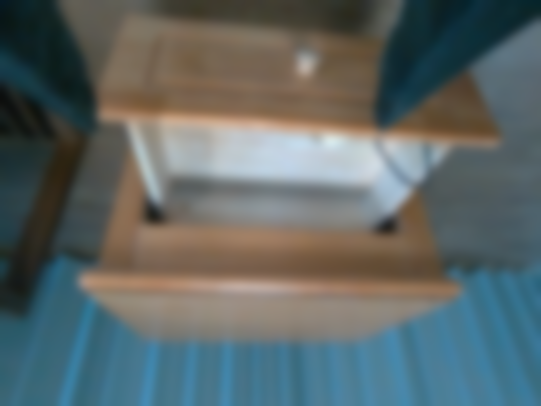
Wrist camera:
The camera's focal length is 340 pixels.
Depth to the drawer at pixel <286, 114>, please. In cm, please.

about 29.2 cm

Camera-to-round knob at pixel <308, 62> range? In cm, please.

about 30.9 cm

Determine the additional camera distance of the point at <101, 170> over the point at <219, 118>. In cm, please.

about 71.0 cm

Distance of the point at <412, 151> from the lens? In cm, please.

about 43.2 cm

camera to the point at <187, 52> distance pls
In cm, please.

about 32.4 cm

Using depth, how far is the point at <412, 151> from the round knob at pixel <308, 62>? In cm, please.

about 20.3 cm

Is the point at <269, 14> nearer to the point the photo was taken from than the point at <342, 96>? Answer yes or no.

no

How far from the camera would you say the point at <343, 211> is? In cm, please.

about 57.5 cm

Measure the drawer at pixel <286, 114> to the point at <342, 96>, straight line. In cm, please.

about 6.2 cm

